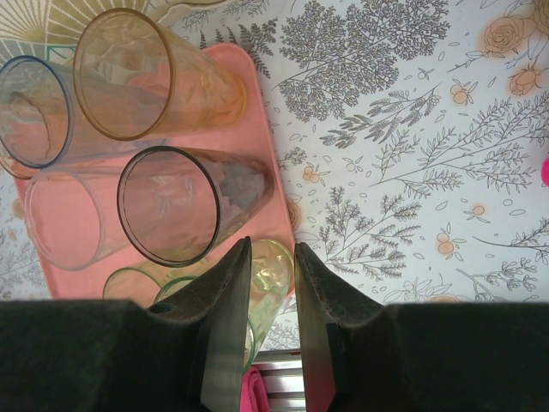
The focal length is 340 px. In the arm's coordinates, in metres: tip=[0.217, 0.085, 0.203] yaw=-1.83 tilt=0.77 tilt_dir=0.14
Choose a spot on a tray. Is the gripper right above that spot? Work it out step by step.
Tray: pixel (249, 137)
Where the gripper would land: (346, 193)
Offset right in the picture ≈ -0.099 m
Offset up in the picture ≈ 0.053 m
Picture right, in the arm's axes = (cos(yaw), sin(yaw)) = (cos(-1.83), sin(-1.83)) = (-0.256, -0.967)
Picture up, in the arm's axes = (-sin(yaw), cos(yaw)) = (0.967, -0.256)
Move = offset right × picture right + offset up × picture up = -0.099 × (-0.256, -0.967) + 0.053 × (0.967, -0.256) = (0.077, 0.082) m
Goal = tip + move = (0.217, 0.085) + (0.077, 0.082) = (0.294, 0.167) m
Distance to move = √(0.077² + 0.082²) = 0.112 m
Lined up (within 0.02 m)? 0.112 ≥ 0.02, so no
